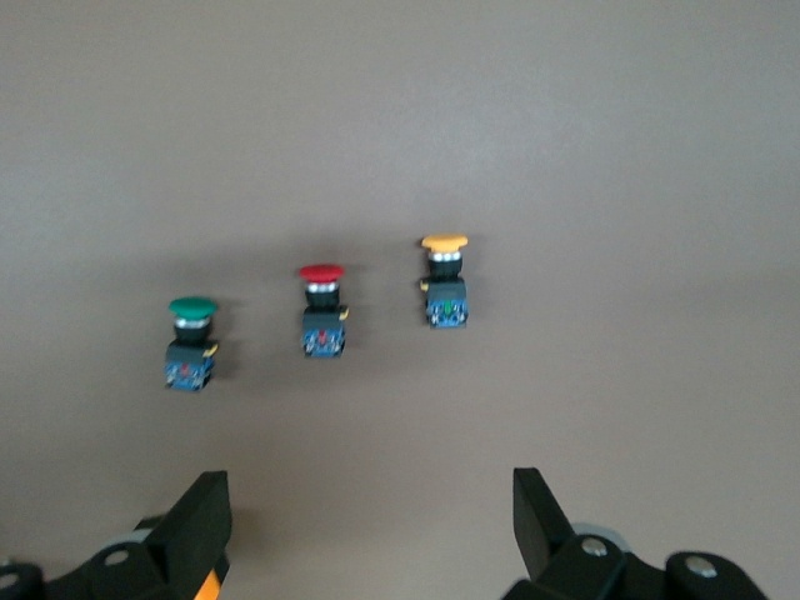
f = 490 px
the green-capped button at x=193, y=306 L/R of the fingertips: left
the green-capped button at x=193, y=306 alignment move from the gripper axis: 0.169 metres to the left, then 0.026 metres up
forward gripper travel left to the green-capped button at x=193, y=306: 0.261 metres
